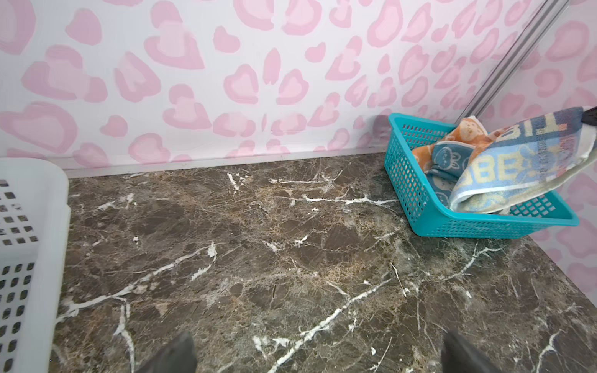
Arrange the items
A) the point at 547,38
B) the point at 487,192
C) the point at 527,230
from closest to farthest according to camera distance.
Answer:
the point at 487,192
the point at 527,230
the point at 547,38

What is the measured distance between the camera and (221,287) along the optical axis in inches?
13.24

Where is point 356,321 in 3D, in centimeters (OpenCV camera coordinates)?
(8.1, 17.6, 34.4)

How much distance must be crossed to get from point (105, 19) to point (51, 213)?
0.703 ft

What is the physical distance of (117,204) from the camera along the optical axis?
0.38 meters

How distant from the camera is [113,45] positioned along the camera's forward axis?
1.104 ft

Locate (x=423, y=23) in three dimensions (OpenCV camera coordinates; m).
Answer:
(0.233, -0.281, 0.475)

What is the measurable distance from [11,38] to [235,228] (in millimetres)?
310

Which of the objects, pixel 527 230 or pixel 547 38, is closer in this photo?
pixel 527 230

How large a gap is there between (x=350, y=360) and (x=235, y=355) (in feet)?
0.46

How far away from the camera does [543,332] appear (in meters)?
0.40

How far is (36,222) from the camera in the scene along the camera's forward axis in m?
0.29

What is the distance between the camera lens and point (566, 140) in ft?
1.12

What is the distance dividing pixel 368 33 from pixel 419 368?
490mm

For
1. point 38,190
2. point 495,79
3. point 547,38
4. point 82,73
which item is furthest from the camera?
point 495,79

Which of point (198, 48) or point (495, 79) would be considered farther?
point (495, 79)

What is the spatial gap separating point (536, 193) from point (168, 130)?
0.58 meters

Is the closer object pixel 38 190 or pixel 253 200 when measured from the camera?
pixel 38 190

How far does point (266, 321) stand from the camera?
32.1 centimetres

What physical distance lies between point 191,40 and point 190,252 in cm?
26.6

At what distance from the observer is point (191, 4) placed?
0.34 m

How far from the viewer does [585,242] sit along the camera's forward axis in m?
0.53

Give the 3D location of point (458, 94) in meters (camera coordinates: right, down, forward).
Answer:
(0.419, -0.222, 0.655)
